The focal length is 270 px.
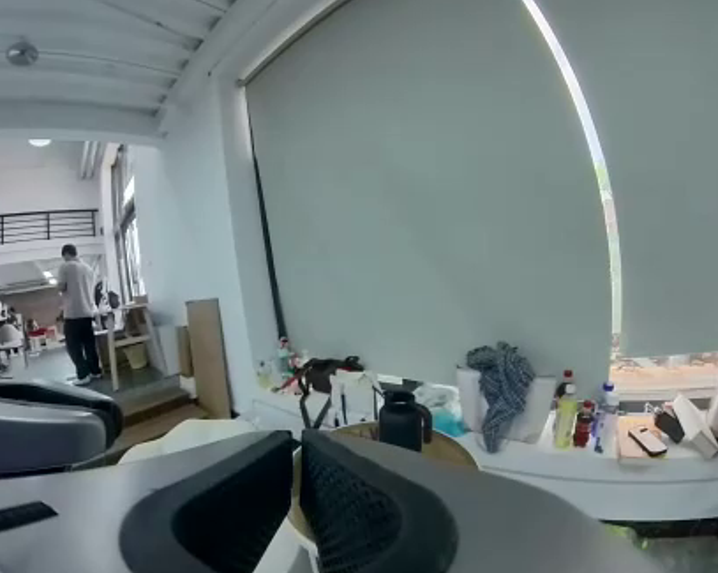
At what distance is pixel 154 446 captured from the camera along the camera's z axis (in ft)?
2.627

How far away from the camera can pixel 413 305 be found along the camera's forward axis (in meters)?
1.188

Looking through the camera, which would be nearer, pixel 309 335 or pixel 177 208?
pixel 309 335

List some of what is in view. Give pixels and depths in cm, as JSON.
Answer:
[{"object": "teapot", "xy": [397, 422], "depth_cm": 74.5}]

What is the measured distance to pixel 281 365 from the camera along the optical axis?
1584 millimetres

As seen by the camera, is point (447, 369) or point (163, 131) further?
point (163, 131)

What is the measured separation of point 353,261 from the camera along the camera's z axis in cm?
133.3

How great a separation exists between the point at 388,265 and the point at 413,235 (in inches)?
6.86

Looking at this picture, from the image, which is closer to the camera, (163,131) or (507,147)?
(507,147)

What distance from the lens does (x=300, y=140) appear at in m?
1.411

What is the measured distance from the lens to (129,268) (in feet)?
12.940

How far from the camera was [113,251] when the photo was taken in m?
4.521

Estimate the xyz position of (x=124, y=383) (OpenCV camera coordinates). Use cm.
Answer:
(-225.2, 95.2, 187.5)

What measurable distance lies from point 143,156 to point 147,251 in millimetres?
1182

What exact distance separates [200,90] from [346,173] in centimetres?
148.5

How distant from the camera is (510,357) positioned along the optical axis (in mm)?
854

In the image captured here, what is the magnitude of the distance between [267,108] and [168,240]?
4.999 ft

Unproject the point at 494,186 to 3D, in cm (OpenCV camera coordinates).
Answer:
(50.7, -36.6, 95.0)
